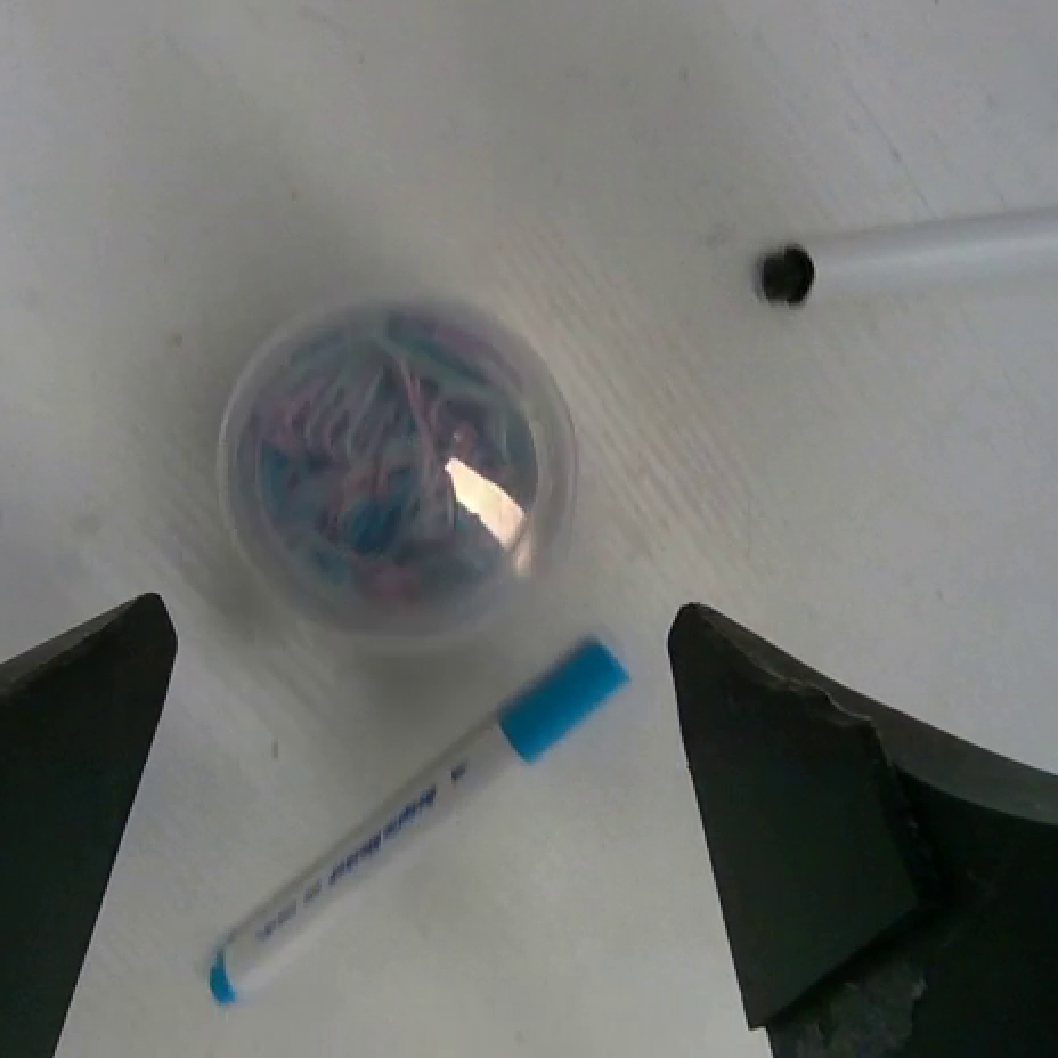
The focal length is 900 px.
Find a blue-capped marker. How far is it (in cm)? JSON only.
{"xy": [411, 819], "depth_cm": 20.9}
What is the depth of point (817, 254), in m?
0.191
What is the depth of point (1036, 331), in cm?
19.7
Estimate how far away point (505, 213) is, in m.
0.188
